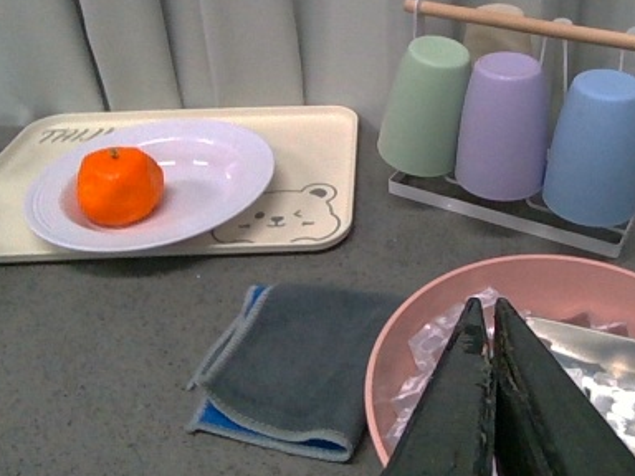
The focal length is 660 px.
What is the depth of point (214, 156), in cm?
69.8
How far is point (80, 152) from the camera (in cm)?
66.2
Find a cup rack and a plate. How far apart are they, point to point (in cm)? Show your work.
Cup rack: at (526, 215), depth ≈ 59.8 cm
Plate: at (219, 166), depth ≈ 69.2 cm
Difference across the image ≈ 31.1 cm
Depth difference = 69.2 - 59.8 = 9.4 cm
Distance = √(difference across the image² + depth difference²) = √(31.1² + 9.4²) = 32.5 cm
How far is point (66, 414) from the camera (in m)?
0.433
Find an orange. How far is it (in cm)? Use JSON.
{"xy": [119, 179], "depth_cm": 57.8}
